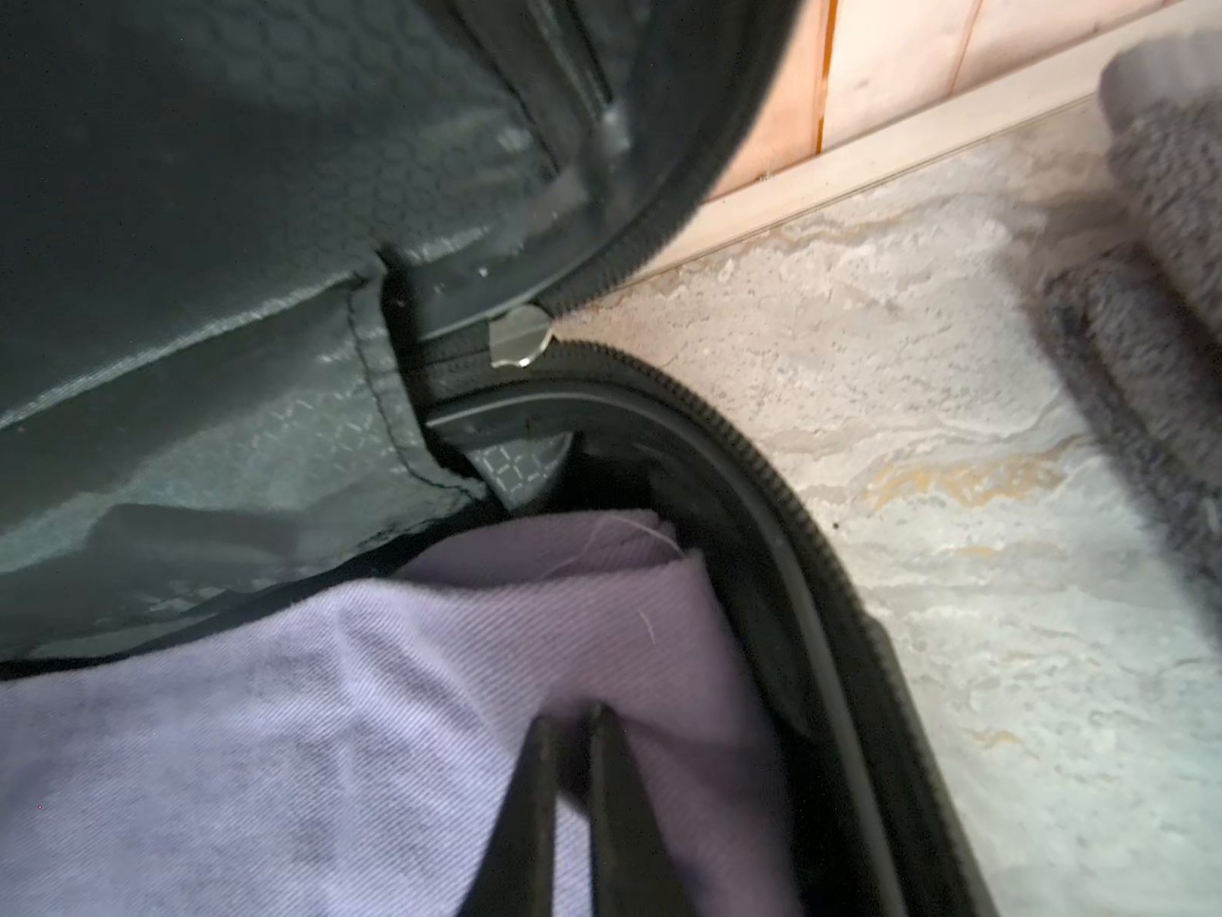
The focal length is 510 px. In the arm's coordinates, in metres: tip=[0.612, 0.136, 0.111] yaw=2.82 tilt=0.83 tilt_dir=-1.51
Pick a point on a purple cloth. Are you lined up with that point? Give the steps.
Purple cloth: pixel (273, 769)
Where the gripper would land if lowered straight down: (564, 738)
Offset right in the image: about -0.087 m
Offset up in the image: about -0.015 m
Image right, in the arm's axes = (cos(yaw), sin(yaw)) = (cos(2.82), sin(2.82)) = (-0.949, 0.316)
Image up, in the arm's axes = (-sin(yaw), cos(yaw)) = (-0.316, -0.949)
Move = offset right * image right + offset up * image up = -0.087 * (-0.949, 0.316) + (-0.015) * (-0.316, -0.949) = (0.087, -0.013) m
New position = tip + move = (0.612, 0.136) + (0.087, -0.013) = (0.699, 0.123) m
Length of the move = sqrt(0.087^2 + (-0.013)^2) = 0.088 m
Lined up (within 0.02 m)? 0.088 >= 0.02, so no
